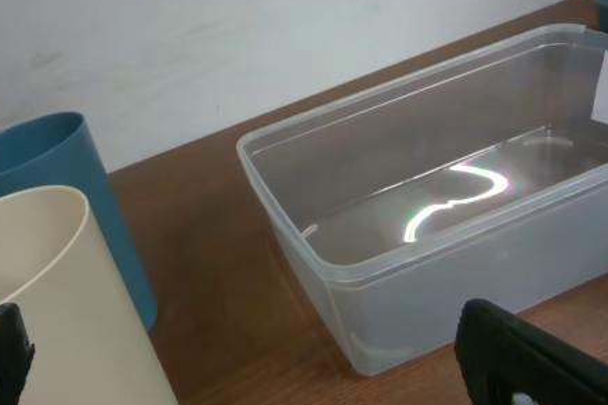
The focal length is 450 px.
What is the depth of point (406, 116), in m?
0.391
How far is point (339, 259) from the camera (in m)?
0.364
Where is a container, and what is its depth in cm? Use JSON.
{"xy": [481, 181], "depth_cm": 39.7}
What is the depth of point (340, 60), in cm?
68.4
